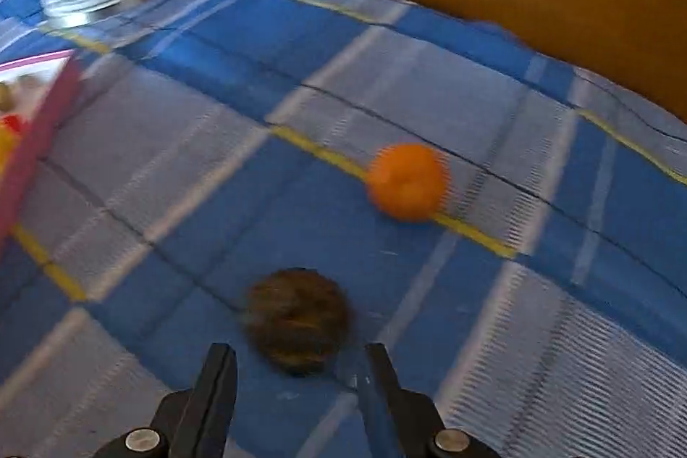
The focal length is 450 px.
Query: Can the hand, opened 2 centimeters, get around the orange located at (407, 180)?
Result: No
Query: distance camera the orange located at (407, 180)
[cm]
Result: 21.9
